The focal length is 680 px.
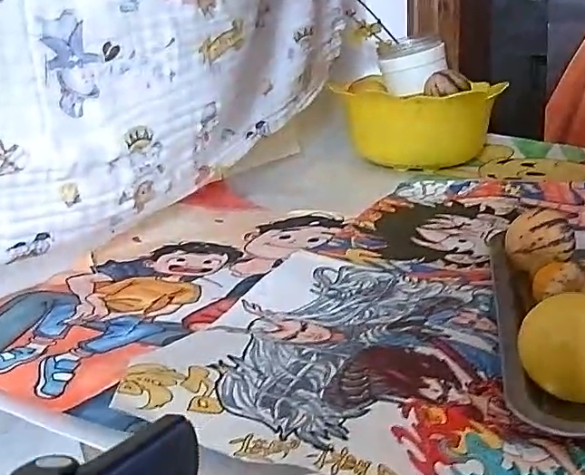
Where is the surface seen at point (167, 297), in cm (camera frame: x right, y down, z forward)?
(-8.7, 4.1, 46.0)

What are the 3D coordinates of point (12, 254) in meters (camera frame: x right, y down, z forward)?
(-0.188, 0.010, 0.421)

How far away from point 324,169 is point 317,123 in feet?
0.234

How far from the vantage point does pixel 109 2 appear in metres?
0.450

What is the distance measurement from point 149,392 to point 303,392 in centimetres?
7.4

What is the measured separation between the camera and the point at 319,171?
79.0 cm

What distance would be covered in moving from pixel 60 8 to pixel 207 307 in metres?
0.223

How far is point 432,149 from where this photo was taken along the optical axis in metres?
0.750

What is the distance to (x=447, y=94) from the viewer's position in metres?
0.711

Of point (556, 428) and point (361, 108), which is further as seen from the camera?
point (361, 108)

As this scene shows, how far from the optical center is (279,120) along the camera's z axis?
702 millimetres

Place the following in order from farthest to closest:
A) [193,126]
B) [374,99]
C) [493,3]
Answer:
1. [493,3]
2. [374,99]
3. [193,126]

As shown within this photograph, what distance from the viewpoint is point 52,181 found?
43.0cm

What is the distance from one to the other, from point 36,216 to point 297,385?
21.8cm

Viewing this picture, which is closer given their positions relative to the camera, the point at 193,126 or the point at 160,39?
the point at 160,39

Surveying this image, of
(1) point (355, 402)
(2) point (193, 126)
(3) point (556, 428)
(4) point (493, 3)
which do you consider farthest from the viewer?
(4) point (493, 3)

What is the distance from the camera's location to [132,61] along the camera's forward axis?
48.1 centimetres

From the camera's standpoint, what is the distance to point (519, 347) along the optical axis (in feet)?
1.030

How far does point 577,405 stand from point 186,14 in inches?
16.31

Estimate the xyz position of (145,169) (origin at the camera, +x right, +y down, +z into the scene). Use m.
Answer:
(-0.114, -0.052, 0.511)

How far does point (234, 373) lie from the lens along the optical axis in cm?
33.8

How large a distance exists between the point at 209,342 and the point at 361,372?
0.099 metres

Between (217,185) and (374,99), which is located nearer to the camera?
(217,185)
